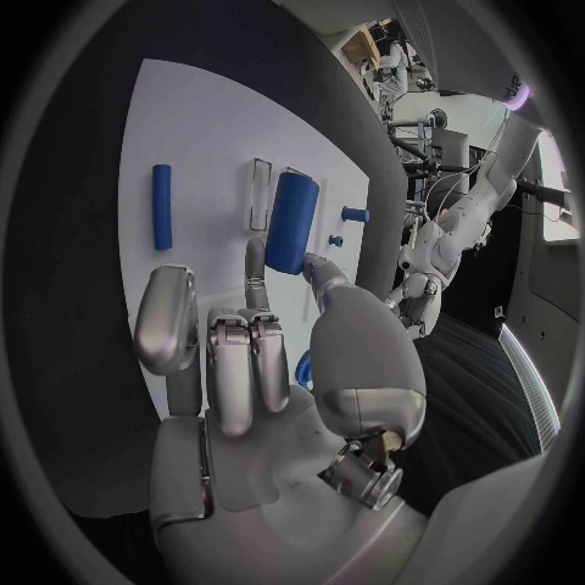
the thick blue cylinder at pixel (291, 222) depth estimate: 11.4 centimeters.
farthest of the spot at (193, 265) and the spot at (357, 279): The spot at (357, 279).
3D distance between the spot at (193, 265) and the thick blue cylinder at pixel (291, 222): 9.2 centimeters.
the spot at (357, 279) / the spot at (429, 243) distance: 19.9 centimeters.
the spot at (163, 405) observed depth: 12.9 centimeters.
